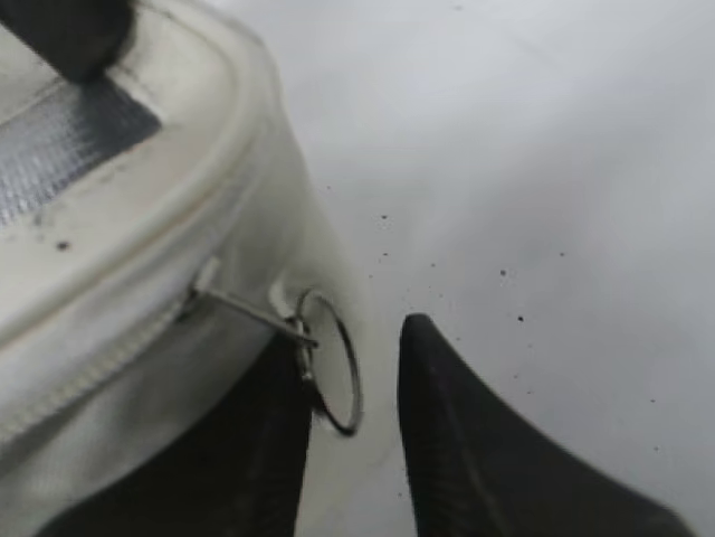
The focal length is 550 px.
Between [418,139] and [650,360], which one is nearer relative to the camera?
[650,360]

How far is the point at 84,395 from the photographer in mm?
71

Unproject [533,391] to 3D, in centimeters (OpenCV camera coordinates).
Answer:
(5.7, 4.7, 18.2)

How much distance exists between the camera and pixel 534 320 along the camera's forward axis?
0.195 meters

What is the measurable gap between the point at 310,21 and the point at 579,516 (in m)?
0.313

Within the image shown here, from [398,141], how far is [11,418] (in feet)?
0.703

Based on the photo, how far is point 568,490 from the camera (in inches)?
2.43

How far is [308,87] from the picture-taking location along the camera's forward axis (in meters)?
0.294

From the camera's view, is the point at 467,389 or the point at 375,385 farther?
the point at 375,385

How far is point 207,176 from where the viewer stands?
70 mm

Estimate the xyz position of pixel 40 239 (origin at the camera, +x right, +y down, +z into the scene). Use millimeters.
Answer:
(-39, -1, 67)

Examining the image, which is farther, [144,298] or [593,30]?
[593,30]

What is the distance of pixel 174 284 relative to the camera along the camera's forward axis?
70mm

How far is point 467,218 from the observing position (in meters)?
0.225

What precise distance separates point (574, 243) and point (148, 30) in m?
0.167

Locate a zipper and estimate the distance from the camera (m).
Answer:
[91, 375], 0.067 m

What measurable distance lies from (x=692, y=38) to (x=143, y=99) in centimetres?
24.9

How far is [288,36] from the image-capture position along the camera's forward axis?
31.9 cm
